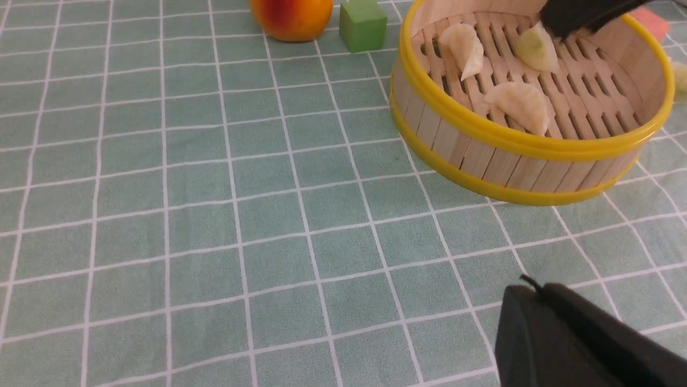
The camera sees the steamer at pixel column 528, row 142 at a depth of 13 in.
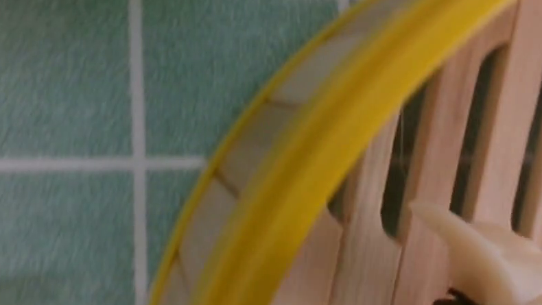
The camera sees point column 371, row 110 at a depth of 3 in.
